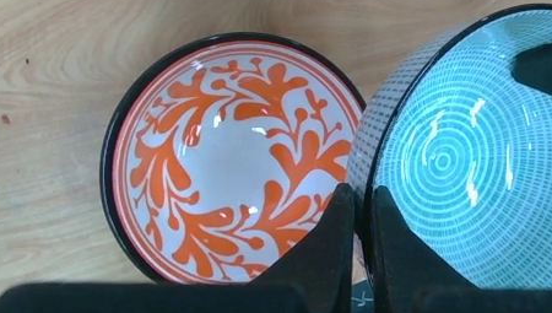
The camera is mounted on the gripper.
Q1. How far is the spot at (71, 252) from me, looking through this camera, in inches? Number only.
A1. 11.7

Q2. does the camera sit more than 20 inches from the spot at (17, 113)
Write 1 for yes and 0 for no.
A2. 0

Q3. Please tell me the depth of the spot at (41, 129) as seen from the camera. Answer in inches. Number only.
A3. 11.3

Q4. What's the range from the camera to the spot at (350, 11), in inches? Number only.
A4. 12.2

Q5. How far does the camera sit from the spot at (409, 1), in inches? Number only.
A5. 12.5

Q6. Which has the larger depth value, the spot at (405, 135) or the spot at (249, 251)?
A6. spot at (249, 251)

